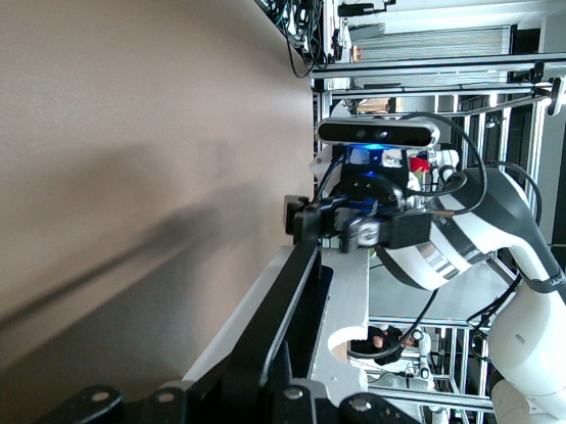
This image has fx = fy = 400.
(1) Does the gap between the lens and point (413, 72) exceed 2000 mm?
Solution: No.
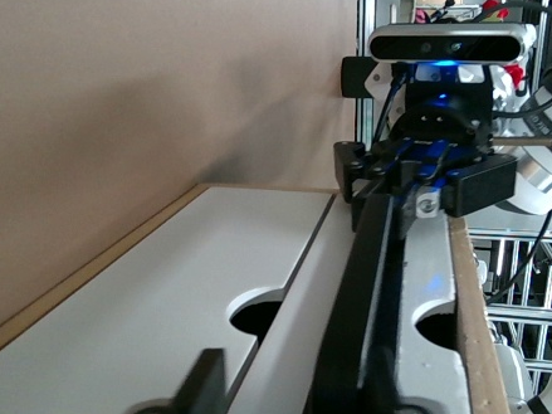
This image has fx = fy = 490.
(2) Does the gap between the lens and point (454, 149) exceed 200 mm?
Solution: Yes.
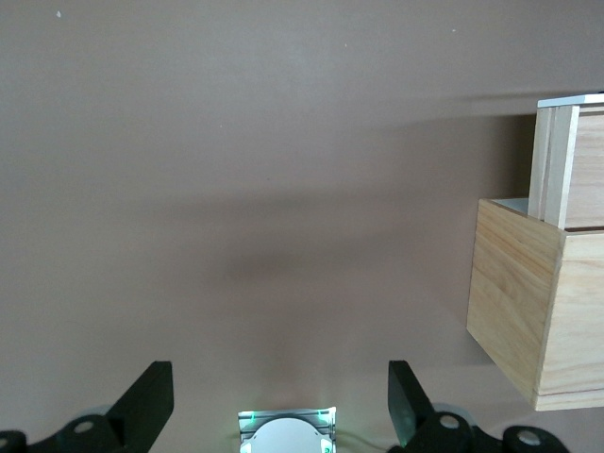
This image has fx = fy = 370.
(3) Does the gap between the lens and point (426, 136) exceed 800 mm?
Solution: No.
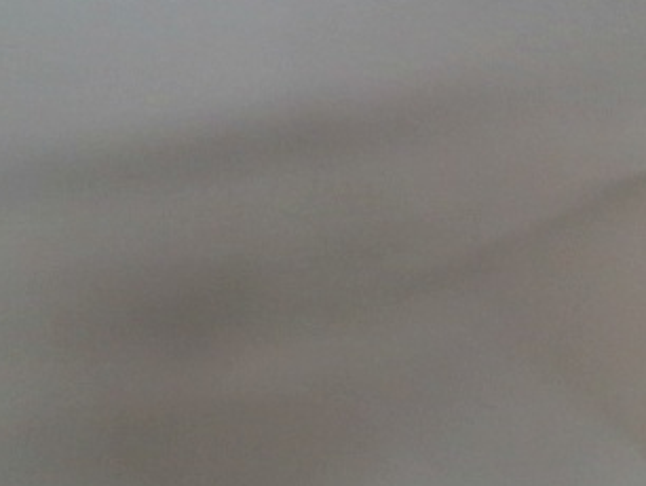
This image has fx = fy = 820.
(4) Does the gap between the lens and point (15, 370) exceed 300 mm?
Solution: Yes.
